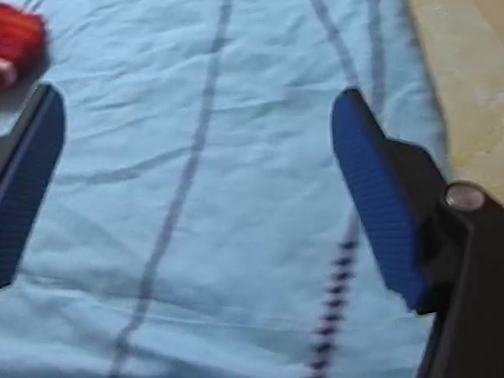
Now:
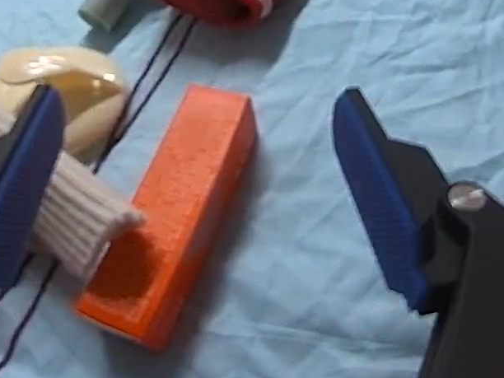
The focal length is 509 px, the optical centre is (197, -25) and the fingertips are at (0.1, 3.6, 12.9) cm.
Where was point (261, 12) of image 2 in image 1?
[8, 79]
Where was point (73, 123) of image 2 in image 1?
out of view
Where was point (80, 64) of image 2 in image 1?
out of view
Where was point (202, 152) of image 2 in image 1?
out of view
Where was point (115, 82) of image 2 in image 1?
out of view
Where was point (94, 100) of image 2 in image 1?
out of view
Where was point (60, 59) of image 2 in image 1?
out of view
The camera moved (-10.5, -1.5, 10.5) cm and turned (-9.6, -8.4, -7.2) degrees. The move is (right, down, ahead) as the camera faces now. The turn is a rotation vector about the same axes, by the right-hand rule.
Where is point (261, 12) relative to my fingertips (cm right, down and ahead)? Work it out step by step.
Same point in image 1: (8, 79)
Lens distortion: too large to triangulate
Depth by eye ≈ 21.1 cm
Right of the camera = (x - centre x) × depth / focal length = (261 - 197) × 21.1 / 509 = 2.7 cm
Down from the camera = (y - centre y) × depth / focal length = (12 - (-25)) × 21.1 / 509 = 1.5 cm
From the fingertips = (right, down, depth) - fingertips = (2.7, 1.5, 21.1) - (0.1, 3.6, 12.9) = (2.6, -2.1, 8.2) cm
Between the fingers? no
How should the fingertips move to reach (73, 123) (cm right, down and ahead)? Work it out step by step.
Same point in image 1: out of view, so can't triangulate
Depth by eye ≈ 19.2 cm
Right of the camera ≈ -4.9 cm
Down from the camera ≈ 5.9 cm
From the fingertips = (right, down, depth) - fingertips = (-4.9, 5.9, 19.2) - (0.1, 3.6, 12.9) = (-5.0, 2.3, 6.3) cm
Between the fingers? no
